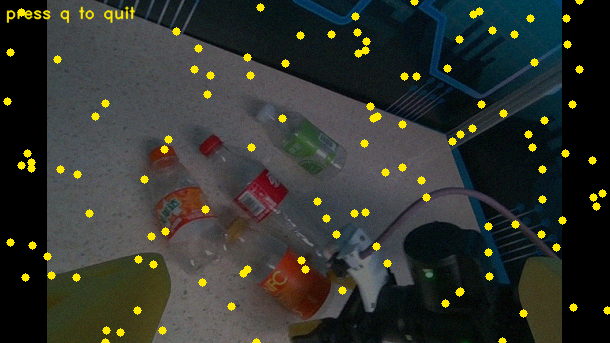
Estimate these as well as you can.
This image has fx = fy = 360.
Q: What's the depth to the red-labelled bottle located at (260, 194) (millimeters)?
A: It's 455 millimeters away.
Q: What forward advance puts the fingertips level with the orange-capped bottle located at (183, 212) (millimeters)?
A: About 236 millimeters.
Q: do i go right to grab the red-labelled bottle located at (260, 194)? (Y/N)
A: N
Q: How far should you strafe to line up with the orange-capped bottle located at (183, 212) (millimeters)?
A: Close to 173 millimeters to the left.
